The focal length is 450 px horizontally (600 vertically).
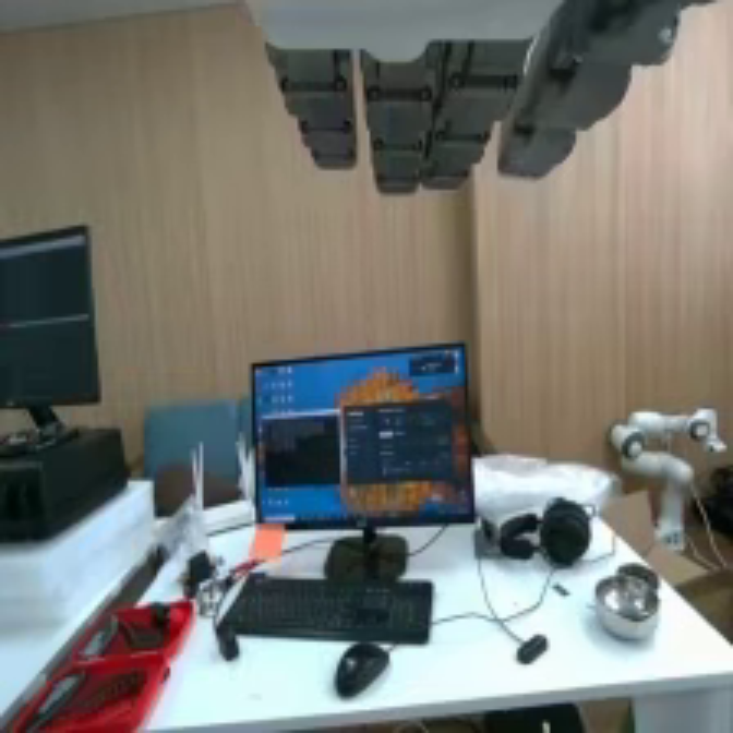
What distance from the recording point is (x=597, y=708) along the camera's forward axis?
63.72 inches

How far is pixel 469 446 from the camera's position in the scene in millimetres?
1064

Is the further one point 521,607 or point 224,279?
point 224,279

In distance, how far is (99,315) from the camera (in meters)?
2.755

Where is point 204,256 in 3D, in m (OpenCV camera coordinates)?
(-1.020, -0.496, 2.732)

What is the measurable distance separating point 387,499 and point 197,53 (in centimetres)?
250.5

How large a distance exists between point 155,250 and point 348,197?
1203mm

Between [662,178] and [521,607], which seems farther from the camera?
[662,178]

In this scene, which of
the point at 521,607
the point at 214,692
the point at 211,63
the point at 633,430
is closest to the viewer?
the point at 214,692

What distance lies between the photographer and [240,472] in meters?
2.501

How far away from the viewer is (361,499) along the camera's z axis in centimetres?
109.7

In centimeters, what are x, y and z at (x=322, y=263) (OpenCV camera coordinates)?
(-30.1, -46.8, 275.3)

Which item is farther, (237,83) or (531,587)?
(237,83)

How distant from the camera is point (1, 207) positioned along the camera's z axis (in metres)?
2.704

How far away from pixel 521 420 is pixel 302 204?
5.319 feet

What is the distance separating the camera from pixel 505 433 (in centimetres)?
259.1

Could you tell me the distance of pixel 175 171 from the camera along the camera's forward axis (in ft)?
8.843

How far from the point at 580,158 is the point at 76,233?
2.467 m

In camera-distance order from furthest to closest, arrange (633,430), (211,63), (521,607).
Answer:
(211,63) > (633,430) > (521,607)

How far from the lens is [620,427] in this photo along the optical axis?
2.505 meters

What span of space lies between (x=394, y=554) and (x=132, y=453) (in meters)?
2.311

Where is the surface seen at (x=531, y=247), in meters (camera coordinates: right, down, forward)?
(0.905, -0.501, 2.527)

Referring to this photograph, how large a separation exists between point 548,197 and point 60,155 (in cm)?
288.6
